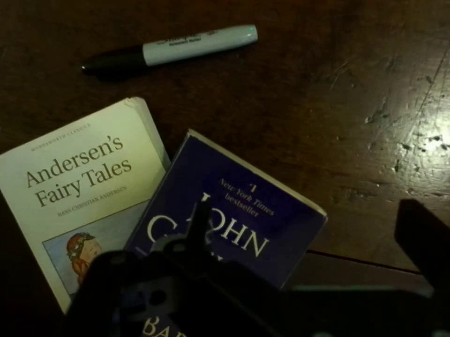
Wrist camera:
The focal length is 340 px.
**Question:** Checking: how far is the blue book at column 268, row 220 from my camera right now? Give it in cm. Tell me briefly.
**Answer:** I'd say 22.5 centimeters.

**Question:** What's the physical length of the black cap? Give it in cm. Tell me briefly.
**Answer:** Approximately 5.2 centimeters.

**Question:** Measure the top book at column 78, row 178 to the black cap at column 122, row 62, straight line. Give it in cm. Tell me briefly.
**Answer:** 9.6 centimeters or so.

